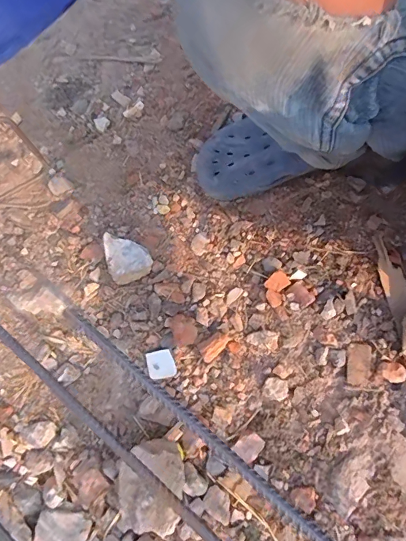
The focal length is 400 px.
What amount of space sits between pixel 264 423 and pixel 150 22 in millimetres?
691

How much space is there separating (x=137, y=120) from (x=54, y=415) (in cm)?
46.1

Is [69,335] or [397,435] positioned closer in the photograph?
[397,435]

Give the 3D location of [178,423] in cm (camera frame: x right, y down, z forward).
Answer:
(-3.1, 19.3, 51.7)

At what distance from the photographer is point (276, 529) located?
46.9cm

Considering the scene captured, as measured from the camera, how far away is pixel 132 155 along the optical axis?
0.641 metres

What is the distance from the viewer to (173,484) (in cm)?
46.0

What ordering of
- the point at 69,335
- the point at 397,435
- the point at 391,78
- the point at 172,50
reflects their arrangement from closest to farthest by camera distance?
the point at 391,78
the point at 397,435
the point at 69,335
the point at 172,50

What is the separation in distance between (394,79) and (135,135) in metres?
0.484

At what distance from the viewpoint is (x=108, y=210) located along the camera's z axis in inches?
24.76

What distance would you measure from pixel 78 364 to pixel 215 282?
21.6cm

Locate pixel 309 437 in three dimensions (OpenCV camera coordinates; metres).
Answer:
(0.130, 0.202, 0.494)

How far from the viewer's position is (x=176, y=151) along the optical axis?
633 millimetres

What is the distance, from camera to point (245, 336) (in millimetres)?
547

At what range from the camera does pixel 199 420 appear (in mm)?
516

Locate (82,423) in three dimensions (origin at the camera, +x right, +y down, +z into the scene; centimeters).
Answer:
(-15.9, 20.1, 54.3)

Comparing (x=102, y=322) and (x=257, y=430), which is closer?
(x=257, y=430)

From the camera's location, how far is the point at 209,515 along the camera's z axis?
1.578 ft

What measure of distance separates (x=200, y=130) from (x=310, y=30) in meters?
0.463

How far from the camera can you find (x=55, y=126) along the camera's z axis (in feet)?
2.236

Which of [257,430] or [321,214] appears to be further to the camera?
[321,214]

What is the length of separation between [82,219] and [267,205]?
0.283 metres

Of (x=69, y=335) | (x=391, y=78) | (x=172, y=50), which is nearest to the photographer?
(x=391, y=78)
